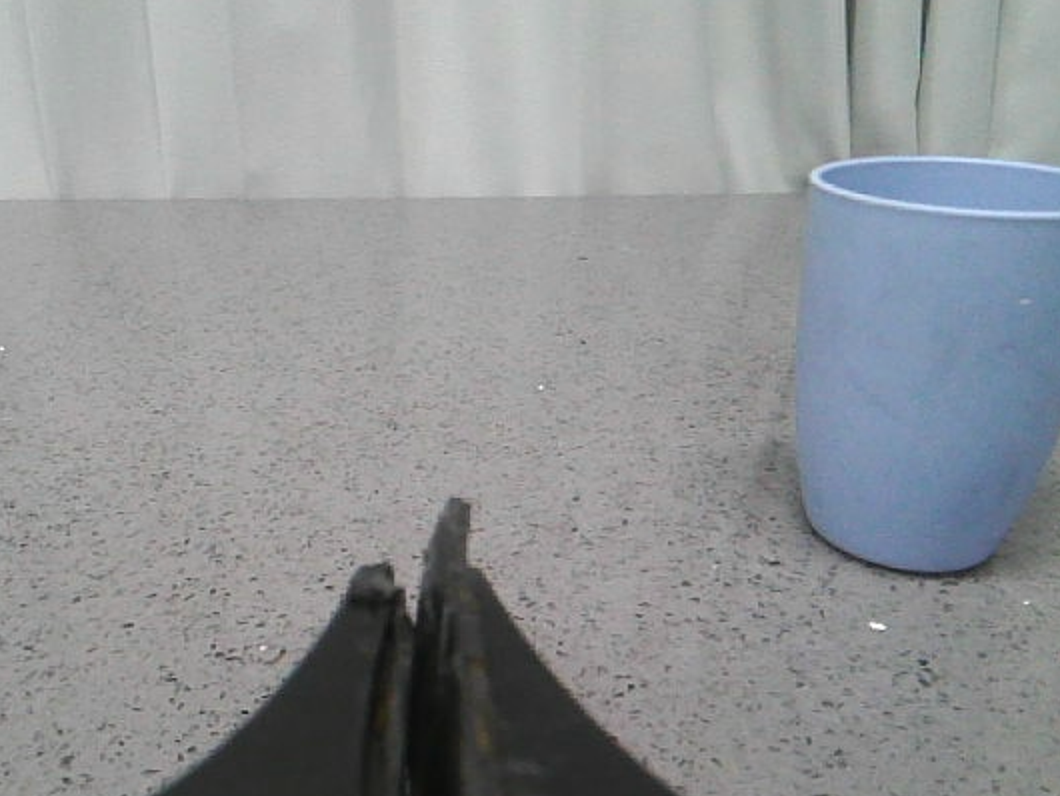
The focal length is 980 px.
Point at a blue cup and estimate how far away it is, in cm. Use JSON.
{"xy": [933, 323], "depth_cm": 24.2}
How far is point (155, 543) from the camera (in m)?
0.302
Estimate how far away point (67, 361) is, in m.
0.451
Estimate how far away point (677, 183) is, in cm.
76.8
